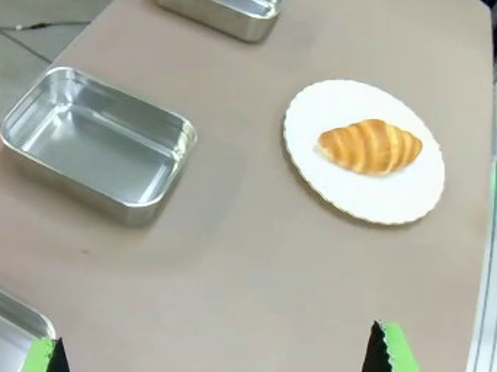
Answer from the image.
Tell me if the bread at (369,147) would slide into a 20 cm opening without touching the sides. Reply YES or NO.
Answer: YES.
the depth at the bread at (369,147) in cm?
Answer: 59.9 cm.
